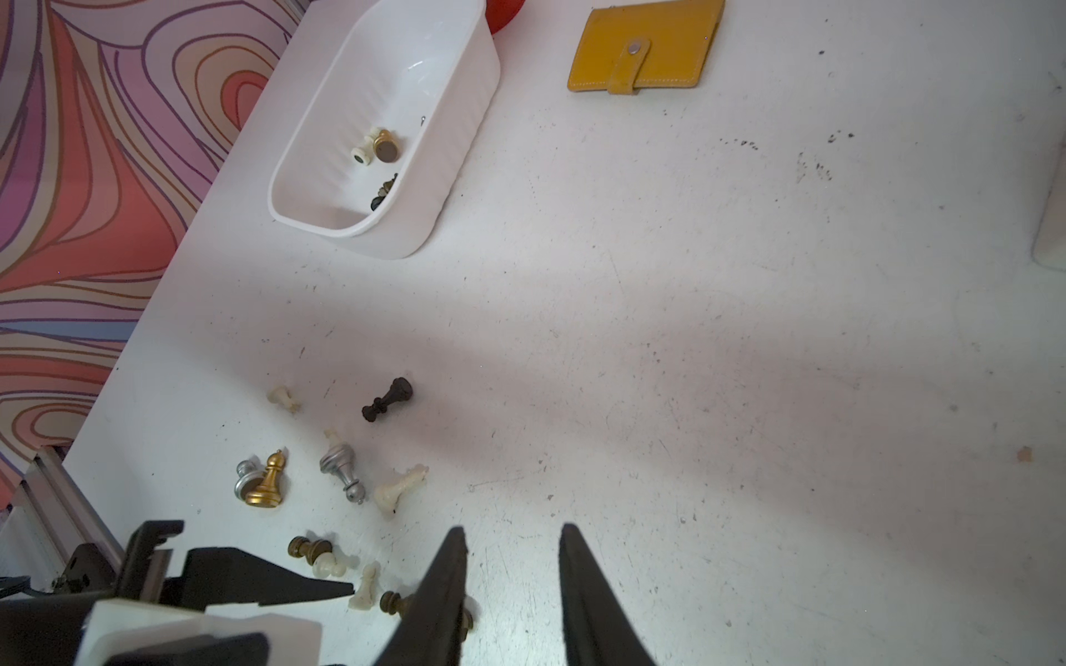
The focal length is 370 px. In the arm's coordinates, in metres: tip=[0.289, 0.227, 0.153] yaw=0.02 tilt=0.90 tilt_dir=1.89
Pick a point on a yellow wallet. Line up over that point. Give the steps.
Yellow wallet: at (642, 47)
Spot straight below the gripper: (603, 516)
Offset right in the image: about 0.061 m
Offset up in the image: about 0.319 m
Image right, in the arm's axes = (cos(yaw), sin(yaw)) = (cos(0.02), sin(0.02)) = (1.000, 0.020)
Image up, in the arm's axes = (-sin(yaw), cos(yaw)) = (-0.020, 1.000)
Move = offset right * image right + offset up * image up = 0.061 * (1.000, 0.020) + 0.319 * (-0.020, 1.000) = (0.055, 0.320) m
New position = tip + move = (0.289, 0.227) + (0.055, 0.320) = (0.344, 0.547) m
Length of the move = sqrt(0.055^2 + 0.320^2) = 0.325 m
Lined up to begin with (within 0.02 m)? 0.325 >= 0.02, so no
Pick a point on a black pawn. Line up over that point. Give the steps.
Black pawn: at (401, 392)
Spot straight below the gripper: (603, 516)
Offset right in the image: about -0.144 m
Offset up in the image: about 0.078 m
Image right, in the arm's axes = (cos(yaw), sin(yaw)) = (cos(0.02), sin(0.02)) = (1.000, 0.020)
Image up, in the arm's axes = (-sin(yaw), cos(yaw)) = (-0.020, 1.000)
Move = offset right * image right + offset up * image up = -0.144 * (1.000, 0.020) + 0.078 * (-0.020, 1.000) = (-0.146, 0.075) m
New position = tip + move = (0.289, 0.227) + (-0.146, 0.075) = (0.143, 0.302) m
Length of the move = sqrt((-0.146)^2 + 0.075^2) = 0.164 m
Lined up to begin with (within 0.02 m)? 0.164 >= 0.02, so no
